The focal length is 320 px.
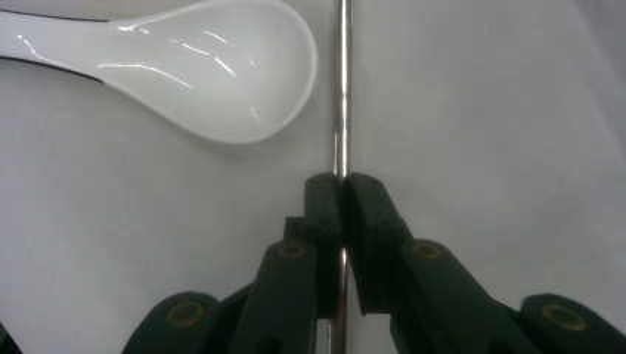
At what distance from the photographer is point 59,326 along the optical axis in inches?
4.63

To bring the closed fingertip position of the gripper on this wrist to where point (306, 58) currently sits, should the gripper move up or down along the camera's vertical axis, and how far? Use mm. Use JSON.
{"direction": "up", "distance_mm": 38}

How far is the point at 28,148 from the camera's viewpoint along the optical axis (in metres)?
0.11

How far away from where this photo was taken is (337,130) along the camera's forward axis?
0.358 ft

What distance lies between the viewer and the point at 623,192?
108 mm

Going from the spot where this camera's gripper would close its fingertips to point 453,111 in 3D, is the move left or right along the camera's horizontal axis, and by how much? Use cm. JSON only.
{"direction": "right", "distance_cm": 3.9}

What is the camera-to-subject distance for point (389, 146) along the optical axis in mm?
109

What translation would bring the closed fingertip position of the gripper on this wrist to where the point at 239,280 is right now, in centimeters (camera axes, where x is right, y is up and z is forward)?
(-3.5, -3.0, 0.2)

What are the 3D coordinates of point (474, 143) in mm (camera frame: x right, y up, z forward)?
(55, 11, 108)

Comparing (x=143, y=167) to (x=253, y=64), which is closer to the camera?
(x=253, y=64)

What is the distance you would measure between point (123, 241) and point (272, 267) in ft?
0.27

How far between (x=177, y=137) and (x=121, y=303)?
0.06m

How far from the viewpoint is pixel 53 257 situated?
0.12m

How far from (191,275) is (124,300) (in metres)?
0.03

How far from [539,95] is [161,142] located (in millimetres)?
129

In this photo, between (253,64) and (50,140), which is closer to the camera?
(253,64)

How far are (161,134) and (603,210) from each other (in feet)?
0.50

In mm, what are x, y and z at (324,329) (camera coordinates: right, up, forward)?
(4, -48, 102)

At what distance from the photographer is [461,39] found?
0.10m

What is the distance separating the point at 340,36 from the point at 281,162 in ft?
0.15

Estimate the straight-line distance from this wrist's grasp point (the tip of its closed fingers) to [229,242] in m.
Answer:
0.04

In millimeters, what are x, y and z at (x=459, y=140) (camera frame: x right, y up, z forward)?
(50, 12, 108)

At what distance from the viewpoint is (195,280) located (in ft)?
0.38

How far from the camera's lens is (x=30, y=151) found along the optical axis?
112 millimetres
